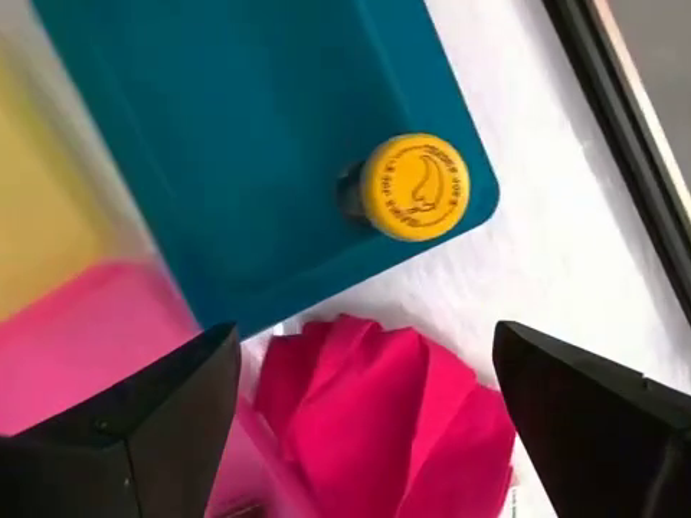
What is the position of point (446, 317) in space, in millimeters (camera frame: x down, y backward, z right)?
(42, -344, 73)

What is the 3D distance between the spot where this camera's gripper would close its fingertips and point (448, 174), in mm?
129

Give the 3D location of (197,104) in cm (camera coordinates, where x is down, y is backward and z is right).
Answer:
(-10.0, -30.0, -9.6)

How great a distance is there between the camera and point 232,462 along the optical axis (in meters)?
0.326

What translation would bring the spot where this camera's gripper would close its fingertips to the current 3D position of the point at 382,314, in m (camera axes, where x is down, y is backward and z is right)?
(0.020, -0.227, 0.020)

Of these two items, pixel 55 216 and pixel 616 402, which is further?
pixel 55 216

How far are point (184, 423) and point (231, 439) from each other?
0.903ft

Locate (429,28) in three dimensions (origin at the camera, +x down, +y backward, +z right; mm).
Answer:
(-126, -258, 46)

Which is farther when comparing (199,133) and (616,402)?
(199,133)

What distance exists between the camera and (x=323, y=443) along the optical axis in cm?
30.3

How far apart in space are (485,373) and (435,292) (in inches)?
2.90

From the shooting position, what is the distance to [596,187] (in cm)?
35.1

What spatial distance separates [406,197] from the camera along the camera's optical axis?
0.705 ft

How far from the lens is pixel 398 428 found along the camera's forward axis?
0.305 meters

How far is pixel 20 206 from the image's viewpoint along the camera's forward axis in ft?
0.946

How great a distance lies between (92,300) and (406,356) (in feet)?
0.684

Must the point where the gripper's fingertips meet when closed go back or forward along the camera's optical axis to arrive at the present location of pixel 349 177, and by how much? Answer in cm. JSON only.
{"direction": "forward", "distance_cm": 17.8}

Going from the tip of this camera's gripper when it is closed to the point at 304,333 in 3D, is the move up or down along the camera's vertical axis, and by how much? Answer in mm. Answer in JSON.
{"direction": "down", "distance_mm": 31}

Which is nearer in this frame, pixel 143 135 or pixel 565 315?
pixel 143 135

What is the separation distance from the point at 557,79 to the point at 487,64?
0.053 meters

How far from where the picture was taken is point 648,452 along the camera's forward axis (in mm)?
64

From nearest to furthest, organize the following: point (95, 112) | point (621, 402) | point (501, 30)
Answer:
point (621, 402), point (95, 112), point (501, 30)

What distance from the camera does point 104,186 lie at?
296 millimetres

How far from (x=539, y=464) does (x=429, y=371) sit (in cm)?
21.6

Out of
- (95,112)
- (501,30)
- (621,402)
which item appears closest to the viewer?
(621,402)

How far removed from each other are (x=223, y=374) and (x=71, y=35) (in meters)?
0.292

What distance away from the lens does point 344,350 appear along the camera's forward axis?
29.3 centimetres
